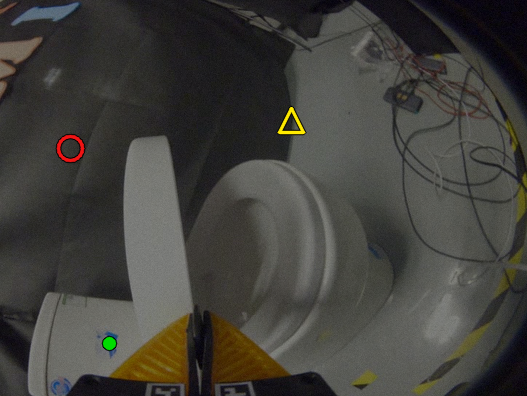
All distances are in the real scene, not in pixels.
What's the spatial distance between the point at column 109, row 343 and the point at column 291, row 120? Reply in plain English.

Best guess: 37.5 in.

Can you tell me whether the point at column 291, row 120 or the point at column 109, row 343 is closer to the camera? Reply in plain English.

Should be the point at column 109, row 343.

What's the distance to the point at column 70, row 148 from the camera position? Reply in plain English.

About 18.8 in from the camera.

